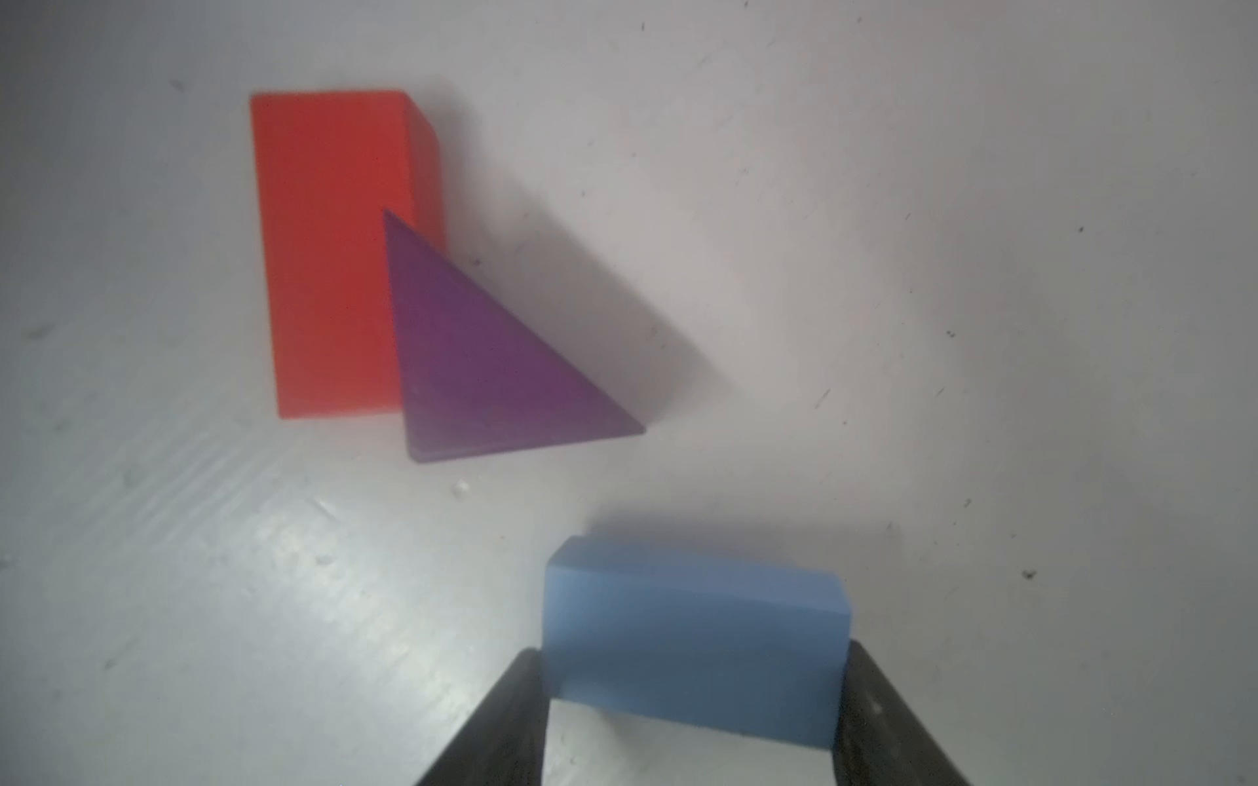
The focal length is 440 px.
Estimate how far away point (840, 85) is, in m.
0.111
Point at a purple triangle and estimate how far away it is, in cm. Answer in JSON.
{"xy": [474, 388], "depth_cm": 7.8}
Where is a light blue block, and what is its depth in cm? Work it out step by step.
Position in the image: (683, 636)
Edge pixels: (543, 618), (845, 663)
Apparent size = √((845 − 543)² + (663 − 618)²) = 305 px
Physical size ≈ 5.7 cm
Distance = focal length × physical size / apparent size = 440 × 5.7 / 305 = 8.2 cm
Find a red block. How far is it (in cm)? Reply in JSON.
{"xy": [347, 156], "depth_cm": 8.2}
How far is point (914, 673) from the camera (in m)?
0.114
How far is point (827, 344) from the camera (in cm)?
11.0
